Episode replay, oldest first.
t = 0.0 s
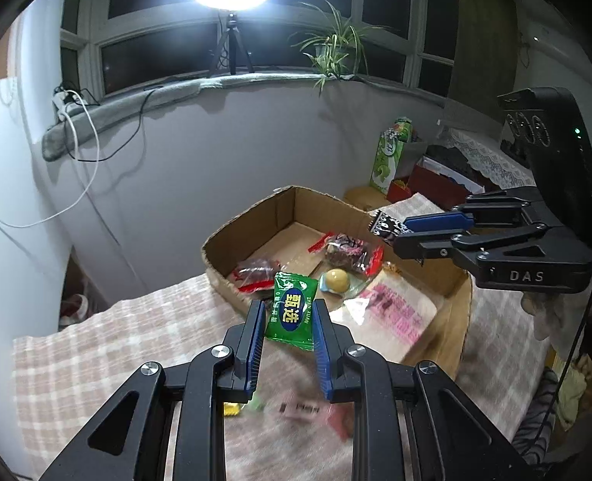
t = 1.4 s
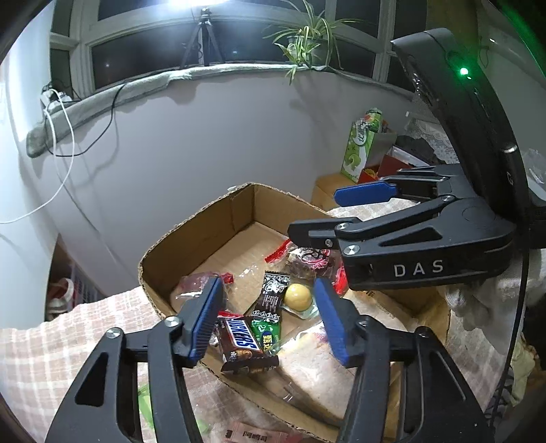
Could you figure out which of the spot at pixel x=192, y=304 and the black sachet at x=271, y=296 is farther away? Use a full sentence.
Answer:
Comparing the black sachet at x=271, y=296 and the spot at pixel x=192, y=304, the more distant object is the black sachet at x=271, y=296.
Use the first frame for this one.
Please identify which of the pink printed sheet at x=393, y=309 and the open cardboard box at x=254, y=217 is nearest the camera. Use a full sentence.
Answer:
Of the two, the pink printed sheet at x=393, y=309 and the open cardboard box at x=254, y=217, the one nearest the camera is the pink printed sheet.
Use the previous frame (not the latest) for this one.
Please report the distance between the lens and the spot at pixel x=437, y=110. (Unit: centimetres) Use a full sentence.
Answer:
The distance between the lens and the spot at pixel x=437, y=110 is 88.2 centimeters.
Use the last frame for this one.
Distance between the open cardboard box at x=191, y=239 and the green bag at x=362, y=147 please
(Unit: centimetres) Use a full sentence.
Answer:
The estimated distance from the green bag at x=362, y=147 to the open cardboard box at x=191, y=239 is 75.9 centimeters.
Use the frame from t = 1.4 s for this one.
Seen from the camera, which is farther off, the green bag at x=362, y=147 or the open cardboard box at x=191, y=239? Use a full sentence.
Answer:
Of the green bag at x=362, y=147 and the open cardboard box at x=191, y=239, the more distant from the viewpoint is the green bag.
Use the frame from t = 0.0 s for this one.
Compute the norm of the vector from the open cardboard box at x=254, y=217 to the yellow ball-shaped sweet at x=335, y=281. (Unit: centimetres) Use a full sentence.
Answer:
The real-world distance between the open cardboard box at x=254, y=217 and the yellow ball-shaped sweet at x=335, y=281 is approximately 11.9 centimeters.
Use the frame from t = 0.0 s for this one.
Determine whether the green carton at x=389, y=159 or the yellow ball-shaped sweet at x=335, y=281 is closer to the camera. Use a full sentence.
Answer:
Checking the green carton at x=389, y=159 against the yellow ball-shaped sweet at x=335, y=281, the one with less depth is the yellow ball-shaped sweet.
